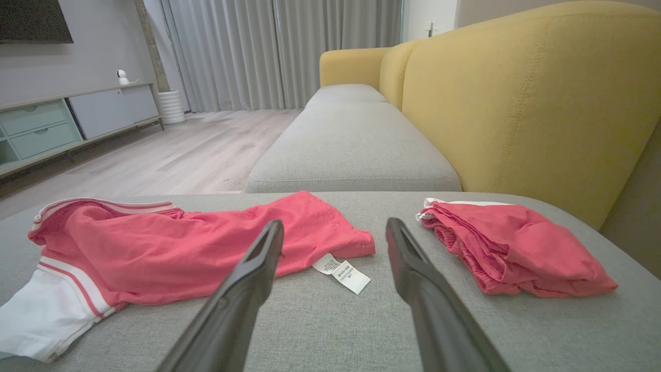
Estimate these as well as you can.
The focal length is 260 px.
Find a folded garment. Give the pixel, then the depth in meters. (510, 248), 0.22 meters
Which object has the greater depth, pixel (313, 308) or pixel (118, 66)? pixel (118, 66)
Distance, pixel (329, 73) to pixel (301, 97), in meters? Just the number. 1.04
